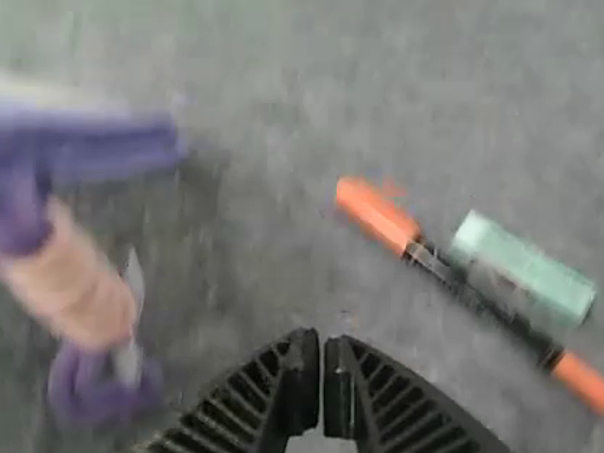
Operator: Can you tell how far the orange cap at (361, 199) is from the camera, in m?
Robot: That's 0.279m.
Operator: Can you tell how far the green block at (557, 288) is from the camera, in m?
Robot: That's 0.264m.
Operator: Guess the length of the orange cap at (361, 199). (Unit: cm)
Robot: 4.2cm, roughly.
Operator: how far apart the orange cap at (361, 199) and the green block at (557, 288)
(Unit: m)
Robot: 0.089m or so.
